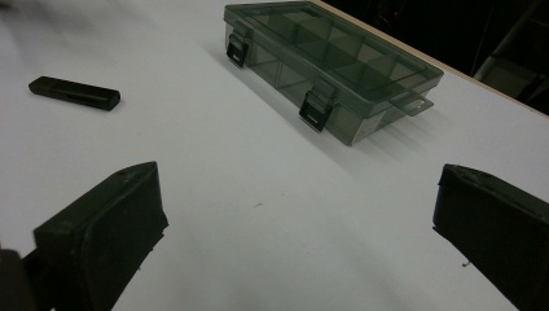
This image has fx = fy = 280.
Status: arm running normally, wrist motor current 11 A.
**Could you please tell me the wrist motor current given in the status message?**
The wrist motor current is 11 A.

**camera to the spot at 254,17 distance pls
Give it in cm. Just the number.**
30.7

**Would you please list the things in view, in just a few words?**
Compartment box, small dark stick-like object, gripper fingers, white table.

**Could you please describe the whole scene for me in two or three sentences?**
A translucent, grey-green compartment box with dark latches sits on a white tabletop. A small, dark, elongated object lies off to the left, and two dark gripper fingers reach in from the lower left and right. The background beyond the table is mostly dark.

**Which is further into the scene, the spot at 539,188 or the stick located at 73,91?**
spot at 539,188

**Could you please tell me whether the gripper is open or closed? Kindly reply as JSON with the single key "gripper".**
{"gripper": "open"}

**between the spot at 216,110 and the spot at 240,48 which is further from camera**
spot at 240,48

